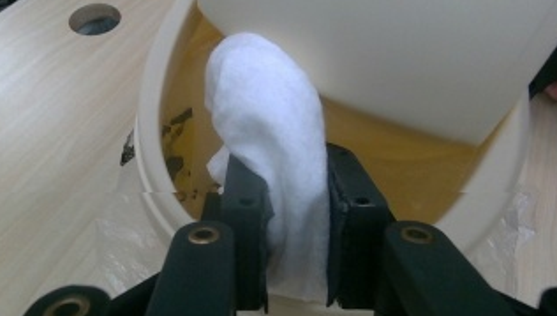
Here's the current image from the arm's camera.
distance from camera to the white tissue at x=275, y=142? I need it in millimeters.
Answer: Approx. 89 mm.
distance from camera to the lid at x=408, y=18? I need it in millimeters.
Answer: Approx. 102 mm.
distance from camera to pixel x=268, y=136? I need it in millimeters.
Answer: Approx. 90 mm.
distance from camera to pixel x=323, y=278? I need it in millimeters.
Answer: Approx. 92 mm.
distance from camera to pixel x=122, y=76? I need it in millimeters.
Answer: Approx. 321 mm.
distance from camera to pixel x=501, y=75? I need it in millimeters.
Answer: Approx. 103 mm.
